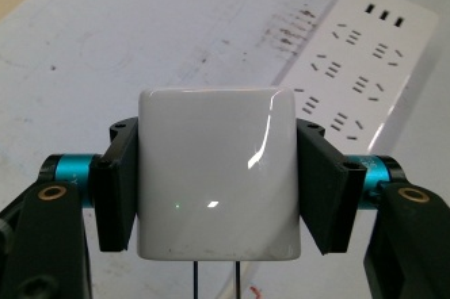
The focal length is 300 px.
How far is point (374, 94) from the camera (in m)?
0.241
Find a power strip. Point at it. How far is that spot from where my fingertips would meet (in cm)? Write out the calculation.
Where the fingertips would meet: pixel (212, 156), depth: about 11.4 cm
Power strip: pixel (347, 76), depth: about 24.8 cm
Ahead = object depth - fingertip depth = 24.8 - 11.4 = 13.4 cm
Right of the fingertips: about 12.6 cm
Down from the fingertips: about -5.9 cm
Distance = sqrt(ahead^2 + right^2 + down^2) = sqrt(13.4^2 + 12.6^2 + (-5.9)^2) = 19.3 cm
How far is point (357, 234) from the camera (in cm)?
22.8
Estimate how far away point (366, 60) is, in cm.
25.3
